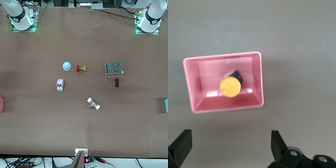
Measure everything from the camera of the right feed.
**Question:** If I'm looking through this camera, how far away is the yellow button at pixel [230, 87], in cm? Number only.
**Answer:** 24.8

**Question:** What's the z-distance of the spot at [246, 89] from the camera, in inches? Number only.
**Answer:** 13.2

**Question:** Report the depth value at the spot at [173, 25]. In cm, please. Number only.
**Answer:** 28.4

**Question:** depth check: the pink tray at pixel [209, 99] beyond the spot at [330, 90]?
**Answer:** No.

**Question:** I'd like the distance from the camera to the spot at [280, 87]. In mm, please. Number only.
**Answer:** 348

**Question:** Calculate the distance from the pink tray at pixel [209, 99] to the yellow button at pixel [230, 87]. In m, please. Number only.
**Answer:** 0.097

